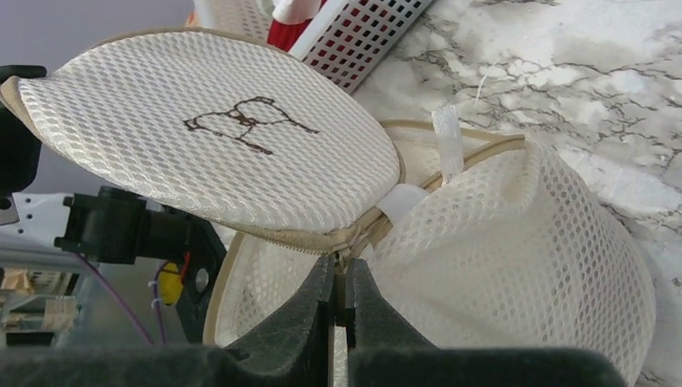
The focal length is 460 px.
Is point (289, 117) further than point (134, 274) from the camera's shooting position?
No

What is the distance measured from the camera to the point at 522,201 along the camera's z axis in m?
0.17

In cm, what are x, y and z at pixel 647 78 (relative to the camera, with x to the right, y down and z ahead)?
(18.3, -6.9, 26.1)

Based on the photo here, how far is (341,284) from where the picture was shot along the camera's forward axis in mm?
123

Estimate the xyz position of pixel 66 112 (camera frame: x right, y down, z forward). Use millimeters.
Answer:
(-100, -29, 170)

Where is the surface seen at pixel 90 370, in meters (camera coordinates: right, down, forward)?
(-0.018, 0.013, 0.034)

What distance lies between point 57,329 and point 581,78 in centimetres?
96.8

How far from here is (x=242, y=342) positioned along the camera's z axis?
0.262 ft

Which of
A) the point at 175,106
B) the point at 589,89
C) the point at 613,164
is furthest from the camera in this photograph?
the point at 589,89

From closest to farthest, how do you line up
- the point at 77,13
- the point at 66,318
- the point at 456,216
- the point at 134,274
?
the point at 456,216, the point at 77,13, the point at 134,274, the point at 66,318

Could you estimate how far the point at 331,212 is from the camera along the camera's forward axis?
0.543 feet

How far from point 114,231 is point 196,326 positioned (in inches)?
5.93

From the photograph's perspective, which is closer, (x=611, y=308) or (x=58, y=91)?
(x=58, y=91)

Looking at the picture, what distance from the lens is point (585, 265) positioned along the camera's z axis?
190 mm

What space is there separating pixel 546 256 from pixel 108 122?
0.18 meters

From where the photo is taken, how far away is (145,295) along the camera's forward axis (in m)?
0.70

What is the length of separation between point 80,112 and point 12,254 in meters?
0.76

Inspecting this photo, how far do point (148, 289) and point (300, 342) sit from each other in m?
0.69

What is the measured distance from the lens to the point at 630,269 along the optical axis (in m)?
0.21

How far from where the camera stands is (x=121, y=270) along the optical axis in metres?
0.80

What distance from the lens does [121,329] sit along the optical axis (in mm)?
743

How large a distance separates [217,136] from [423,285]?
97 mm

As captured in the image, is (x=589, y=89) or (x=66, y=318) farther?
(x=66, y=318)
